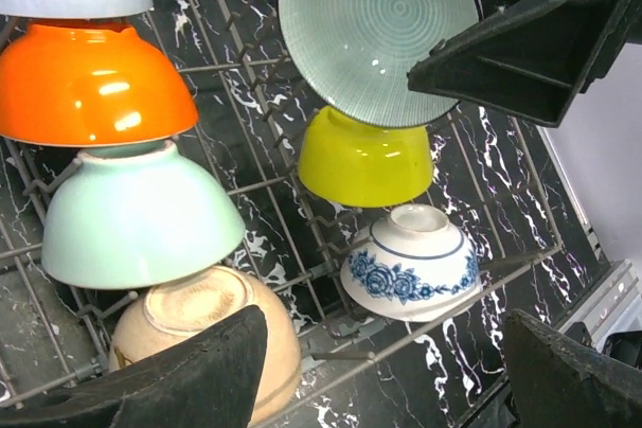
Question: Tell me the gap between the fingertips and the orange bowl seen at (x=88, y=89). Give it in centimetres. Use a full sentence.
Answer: The gap between the jaw tips and the orange bowl seen at (x=88, y=89) is about 22.8 centimetres.

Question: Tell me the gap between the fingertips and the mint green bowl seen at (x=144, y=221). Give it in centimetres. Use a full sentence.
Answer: The gap between the jaw tips and the mint green bowl seen at (x=144, y=221) is about 17.5 centimetres.

